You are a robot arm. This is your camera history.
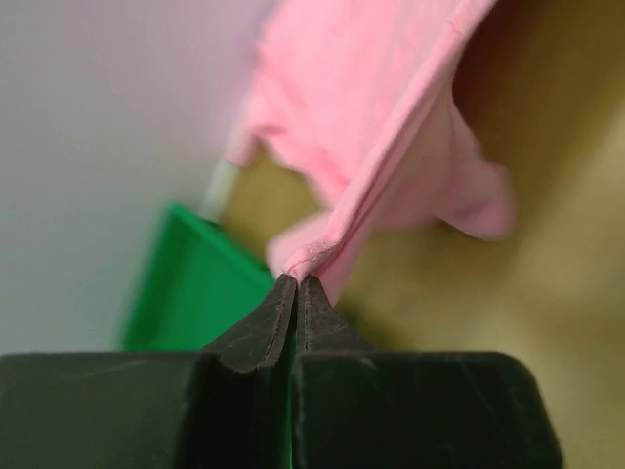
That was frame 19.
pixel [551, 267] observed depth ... 29 cm
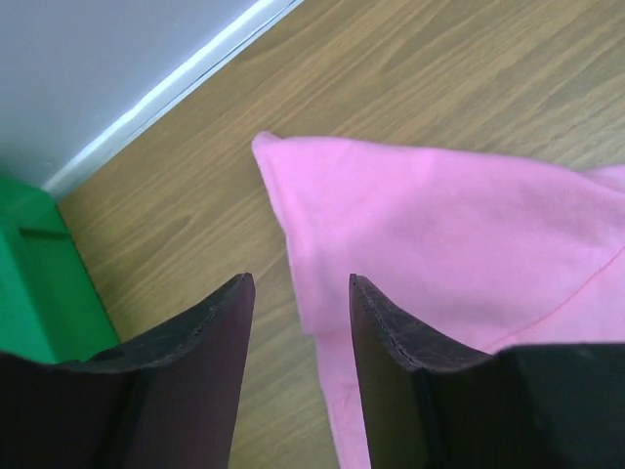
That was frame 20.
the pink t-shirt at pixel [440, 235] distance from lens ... 21 cm
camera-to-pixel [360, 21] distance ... 23 cm
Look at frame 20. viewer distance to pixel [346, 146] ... 22 cm
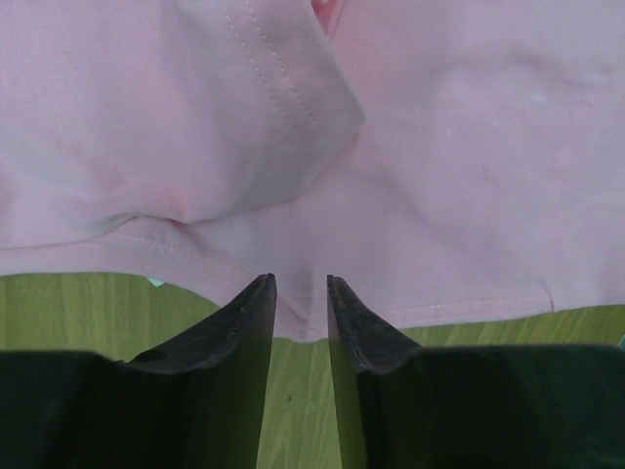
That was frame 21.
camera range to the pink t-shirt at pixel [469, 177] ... 17 cm
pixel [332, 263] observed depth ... 18 cm
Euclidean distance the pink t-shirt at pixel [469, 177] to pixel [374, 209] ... 4 cm
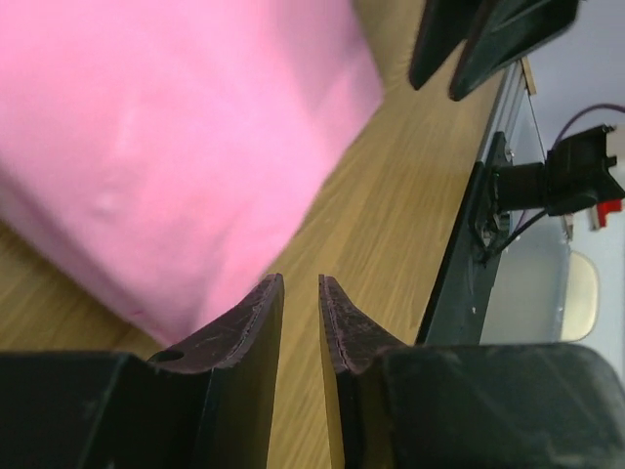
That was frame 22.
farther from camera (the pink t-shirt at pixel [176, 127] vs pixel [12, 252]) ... the pink t-shirt at pixel [176, 127]
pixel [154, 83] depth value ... 18 cm
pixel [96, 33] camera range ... 16 cm
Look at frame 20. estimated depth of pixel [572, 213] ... 19 cm
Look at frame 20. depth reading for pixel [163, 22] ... 23 cm
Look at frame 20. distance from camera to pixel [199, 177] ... 25 cm
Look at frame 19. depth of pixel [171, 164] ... 51 cm
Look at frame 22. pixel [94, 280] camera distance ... 16 cm
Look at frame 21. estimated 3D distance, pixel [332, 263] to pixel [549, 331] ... 13 cm
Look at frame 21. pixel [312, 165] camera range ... 15 cm
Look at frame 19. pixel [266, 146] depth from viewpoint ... 50 cm
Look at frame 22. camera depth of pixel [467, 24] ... 23 cm
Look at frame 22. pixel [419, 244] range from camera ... 37 cm
